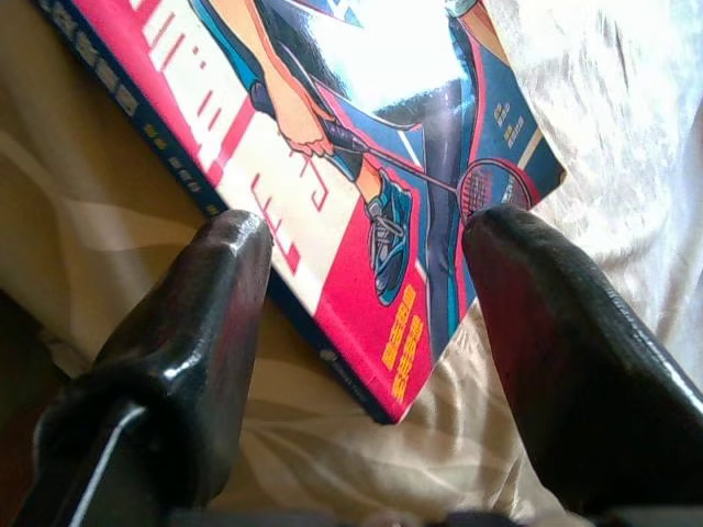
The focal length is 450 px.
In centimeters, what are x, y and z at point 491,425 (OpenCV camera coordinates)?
(6.5, 7.6, 19.9)

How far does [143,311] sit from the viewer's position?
0.205ft

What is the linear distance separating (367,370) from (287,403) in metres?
0.028

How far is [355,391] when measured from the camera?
0.149m

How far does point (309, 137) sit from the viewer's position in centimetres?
13.4

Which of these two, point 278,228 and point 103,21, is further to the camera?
point 278,228

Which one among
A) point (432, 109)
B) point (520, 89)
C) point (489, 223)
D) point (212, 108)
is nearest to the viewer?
point (489, 223)

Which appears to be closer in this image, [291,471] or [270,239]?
[270,239]

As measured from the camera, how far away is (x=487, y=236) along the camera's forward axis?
92 mm

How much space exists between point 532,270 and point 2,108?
116 millimetres

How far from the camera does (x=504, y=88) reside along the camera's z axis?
0.207 meters

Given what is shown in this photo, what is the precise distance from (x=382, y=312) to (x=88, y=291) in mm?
90

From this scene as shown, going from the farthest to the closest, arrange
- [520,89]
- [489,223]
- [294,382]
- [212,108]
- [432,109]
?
[520,89]
[432,109]
[294,382]
[212,108]
[489,223]

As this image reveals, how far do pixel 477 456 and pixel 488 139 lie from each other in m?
0.144

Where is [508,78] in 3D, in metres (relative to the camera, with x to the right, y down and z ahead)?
(0.077, -0.087, 0.209)

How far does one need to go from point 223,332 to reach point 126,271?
0.220 feet

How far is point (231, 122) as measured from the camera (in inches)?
4.54

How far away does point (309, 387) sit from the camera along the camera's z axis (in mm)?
145

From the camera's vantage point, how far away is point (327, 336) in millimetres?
136

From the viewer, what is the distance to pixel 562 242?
0.074m

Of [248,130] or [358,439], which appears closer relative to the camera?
[248,130]

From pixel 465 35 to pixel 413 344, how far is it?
5.27 inches

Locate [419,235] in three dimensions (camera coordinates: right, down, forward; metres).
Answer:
(0.027, -0.009, 0.169)
